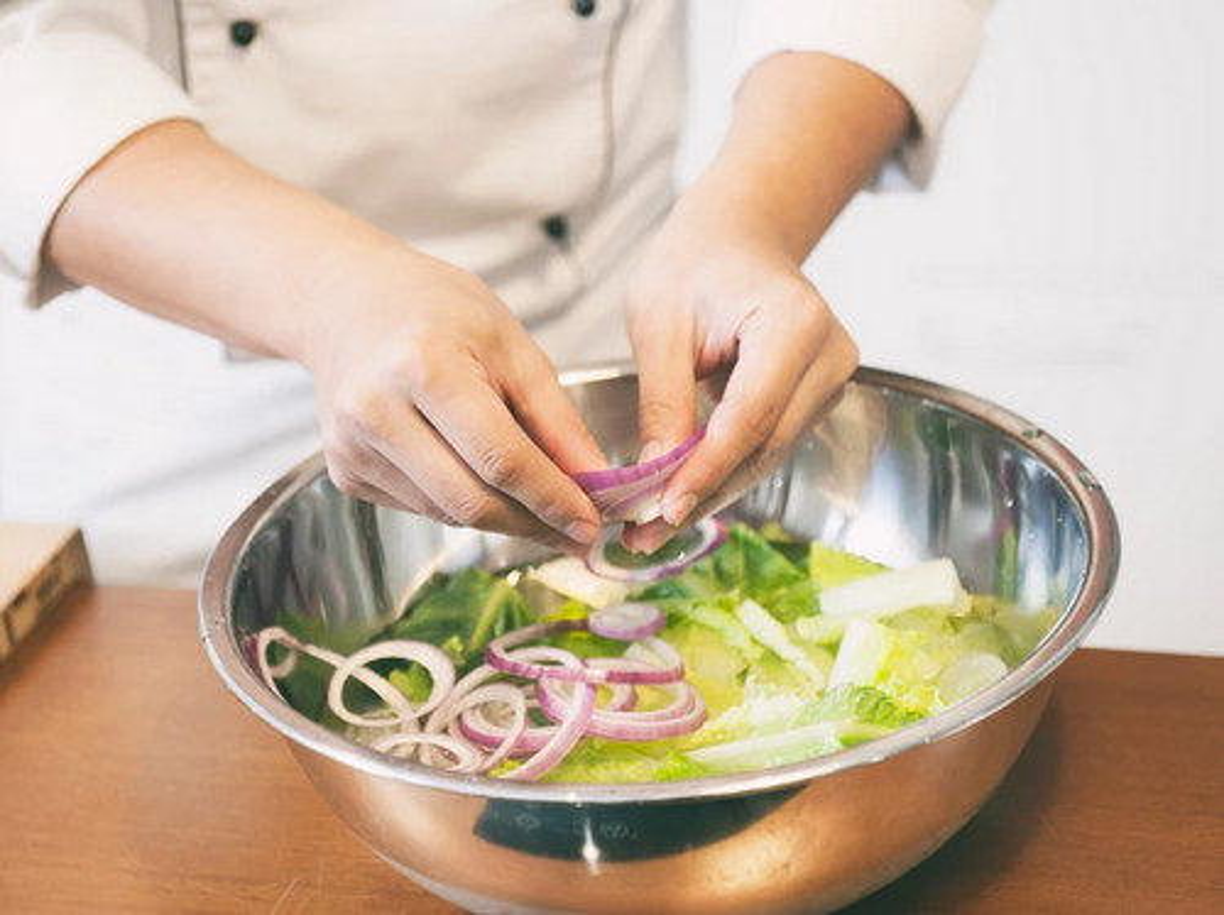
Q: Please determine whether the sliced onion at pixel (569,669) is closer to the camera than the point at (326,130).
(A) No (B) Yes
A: B
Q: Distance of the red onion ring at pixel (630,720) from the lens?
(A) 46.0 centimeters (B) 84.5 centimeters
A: B
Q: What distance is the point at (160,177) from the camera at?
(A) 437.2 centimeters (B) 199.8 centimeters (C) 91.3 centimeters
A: C
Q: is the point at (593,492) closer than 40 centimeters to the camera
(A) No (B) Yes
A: A
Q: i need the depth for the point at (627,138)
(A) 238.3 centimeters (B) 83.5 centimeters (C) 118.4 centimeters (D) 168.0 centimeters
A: C
